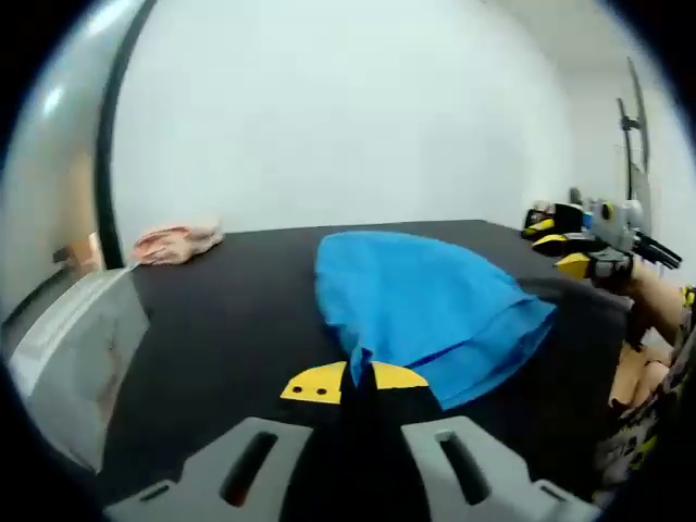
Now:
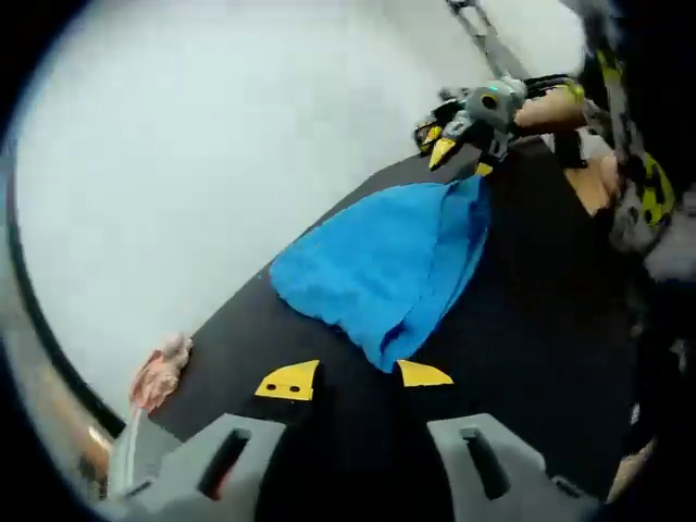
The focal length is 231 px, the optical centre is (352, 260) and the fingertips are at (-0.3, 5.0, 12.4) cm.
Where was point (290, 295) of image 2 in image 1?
[323, 276]
